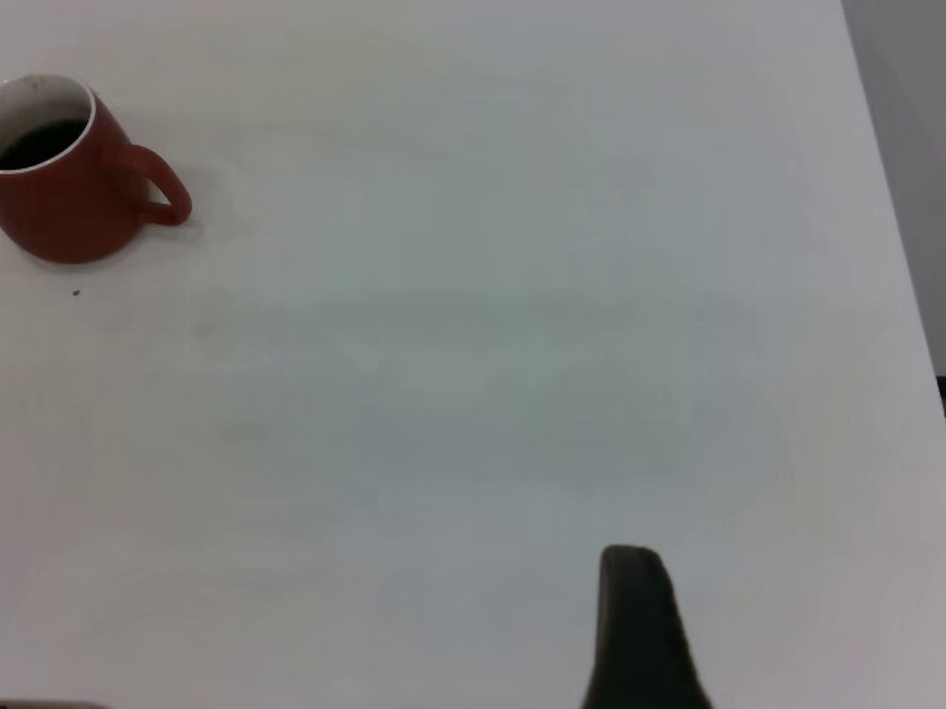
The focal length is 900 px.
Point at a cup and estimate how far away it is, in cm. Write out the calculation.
Position in the image: (59, 207)
Edge pixels: (96, 93), (96, 260)
Apparent size = 260 - 93 = 167 px
True size: about 10.6 cm
Depth = focal length * true size / apparent size = 900 * 10.6 / 167 = 57.1 cm
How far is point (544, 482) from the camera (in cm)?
50.5
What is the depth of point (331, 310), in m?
0.562
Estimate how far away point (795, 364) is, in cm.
54.2
